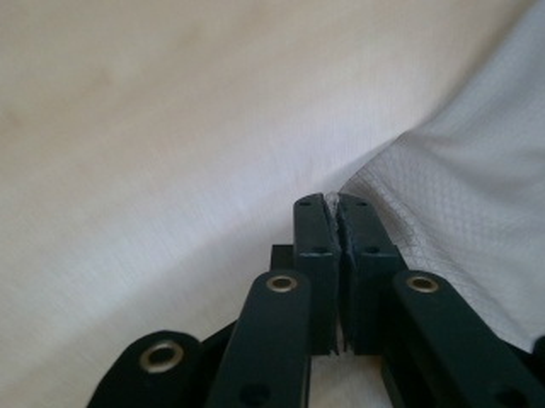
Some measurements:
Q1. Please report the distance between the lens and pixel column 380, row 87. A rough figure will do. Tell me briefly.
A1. The distance between the lens and pixel column 380, row 87 is 18cm.

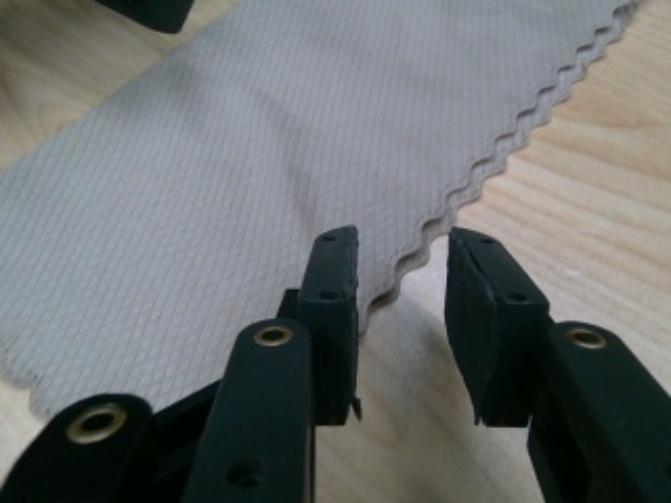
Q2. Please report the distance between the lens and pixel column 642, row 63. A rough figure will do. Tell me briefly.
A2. The distance between the lens and pixel column 642, row 63 is 16cm.

